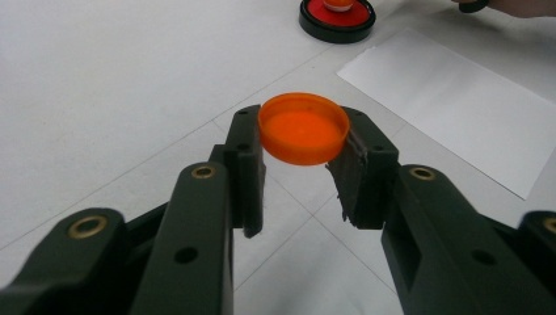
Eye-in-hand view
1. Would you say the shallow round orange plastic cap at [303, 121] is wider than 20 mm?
yes
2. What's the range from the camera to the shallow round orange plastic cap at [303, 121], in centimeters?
10.8 cm
